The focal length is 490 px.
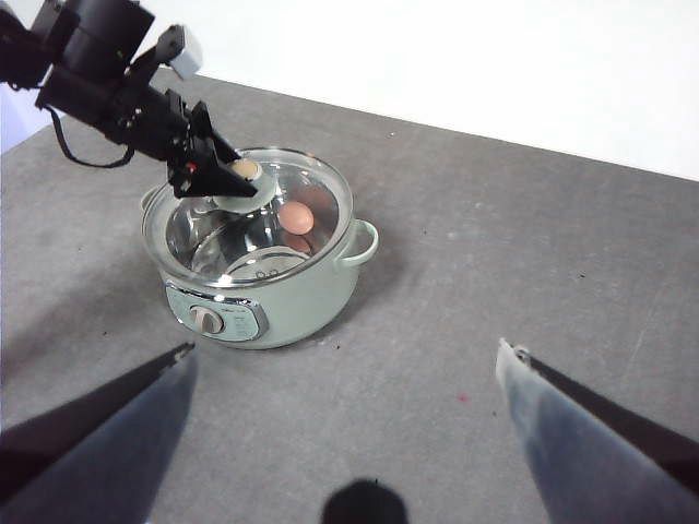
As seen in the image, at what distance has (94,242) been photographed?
734 mm

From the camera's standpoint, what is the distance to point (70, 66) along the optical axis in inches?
15.72

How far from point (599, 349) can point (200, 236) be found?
20.34 inches

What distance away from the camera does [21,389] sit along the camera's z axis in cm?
57.3

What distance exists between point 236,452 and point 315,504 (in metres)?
0.100

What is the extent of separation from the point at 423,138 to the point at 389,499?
2.046ft

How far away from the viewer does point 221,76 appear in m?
1.074

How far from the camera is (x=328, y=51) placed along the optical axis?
925mm

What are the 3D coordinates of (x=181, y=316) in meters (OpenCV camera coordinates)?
(-0.200, 0.063, 0.560)

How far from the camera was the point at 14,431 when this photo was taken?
8.1 cm

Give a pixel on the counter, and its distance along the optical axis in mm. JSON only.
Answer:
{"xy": [524, 274], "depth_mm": 669}

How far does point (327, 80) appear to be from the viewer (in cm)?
96.6

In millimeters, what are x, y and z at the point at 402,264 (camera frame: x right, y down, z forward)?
(62, 6, 689)

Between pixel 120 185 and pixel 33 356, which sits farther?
pixel 120 185

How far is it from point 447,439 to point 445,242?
0.291m

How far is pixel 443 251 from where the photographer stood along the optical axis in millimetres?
704

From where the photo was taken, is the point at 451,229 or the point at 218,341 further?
the point at 451,229

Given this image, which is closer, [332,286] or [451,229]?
[332,286]
